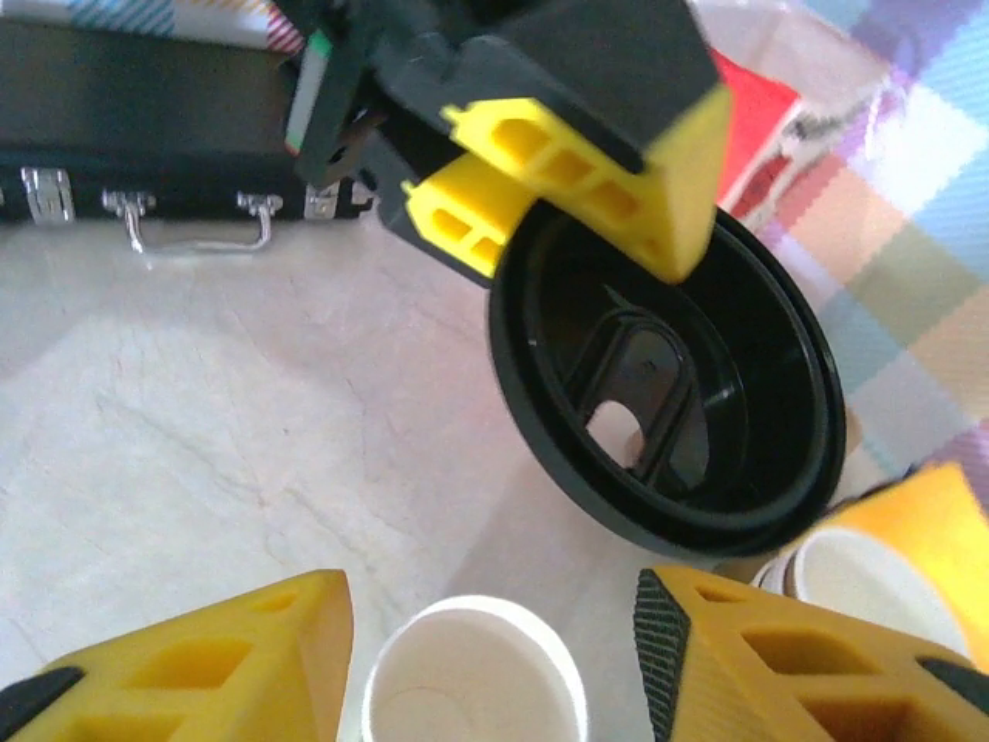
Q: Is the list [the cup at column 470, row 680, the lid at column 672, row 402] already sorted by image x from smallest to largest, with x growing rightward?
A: Yes.
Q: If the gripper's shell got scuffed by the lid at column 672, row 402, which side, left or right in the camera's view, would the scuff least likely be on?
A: Left.
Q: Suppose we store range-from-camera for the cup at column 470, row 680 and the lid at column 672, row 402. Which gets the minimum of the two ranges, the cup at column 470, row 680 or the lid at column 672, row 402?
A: The lid.
